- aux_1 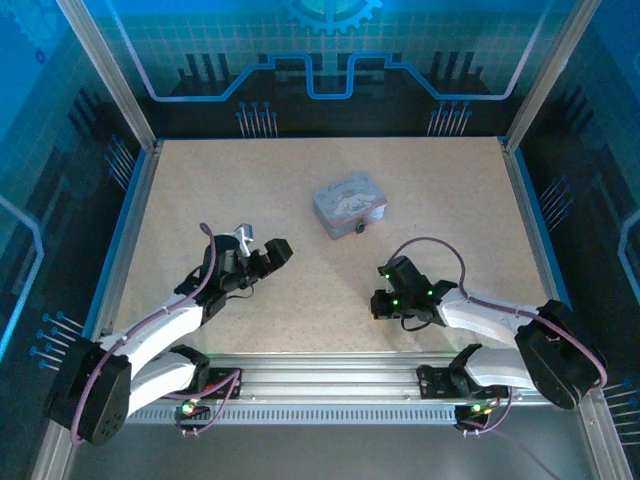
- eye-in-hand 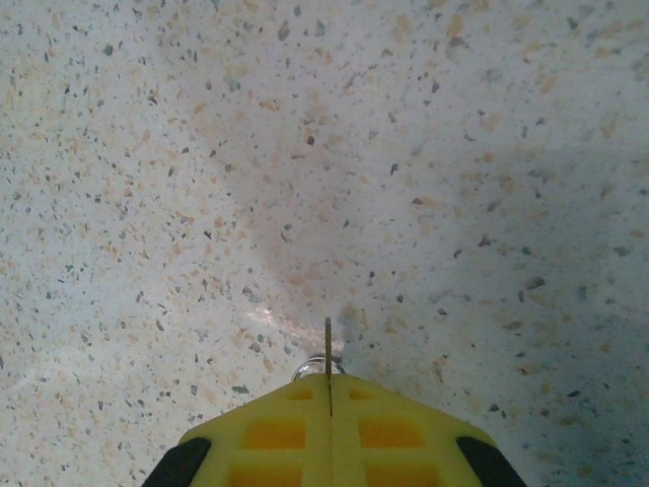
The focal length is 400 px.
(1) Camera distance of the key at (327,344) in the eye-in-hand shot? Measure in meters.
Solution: It's roughly 0.096 m from the lens.
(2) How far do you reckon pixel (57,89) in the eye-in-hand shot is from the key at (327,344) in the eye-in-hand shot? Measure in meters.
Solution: My estimate is 0.126 m.
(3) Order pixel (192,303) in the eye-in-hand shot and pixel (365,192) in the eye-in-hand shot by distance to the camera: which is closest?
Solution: Pixel (365,192) in the eye-in-hand shot is nearer the lens.
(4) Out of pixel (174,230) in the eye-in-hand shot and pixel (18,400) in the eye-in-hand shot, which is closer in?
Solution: Pixel (174,230) in the eye-in-hand shot is the nearer one.
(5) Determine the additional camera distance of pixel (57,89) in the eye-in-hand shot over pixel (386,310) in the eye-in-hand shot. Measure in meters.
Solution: 0.040 m, approximately.
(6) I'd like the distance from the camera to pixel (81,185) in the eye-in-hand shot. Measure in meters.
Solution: It's about 0.134 m away.
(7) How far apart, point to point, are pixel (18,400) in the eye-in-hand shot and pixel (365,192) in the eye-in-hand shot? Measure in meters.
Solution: About 0.173 m apart.
